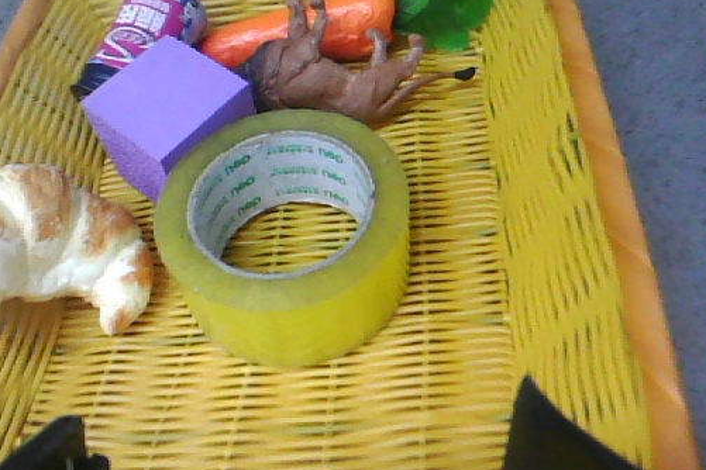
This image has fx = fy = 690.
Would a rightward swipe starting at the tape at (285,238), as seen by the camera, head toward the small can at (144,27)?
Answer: no
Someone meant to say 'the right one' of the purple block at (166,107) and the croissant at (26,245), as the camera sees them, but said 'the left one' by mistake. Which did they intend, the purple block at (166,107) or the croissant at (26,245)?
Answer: the purple block
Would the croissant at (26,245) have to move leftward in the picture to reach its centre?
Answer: no
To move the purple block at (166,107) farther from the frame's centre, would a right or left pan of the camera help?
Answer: right
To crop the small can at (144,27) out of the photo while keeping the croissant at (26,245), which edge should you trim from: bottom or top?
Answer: top
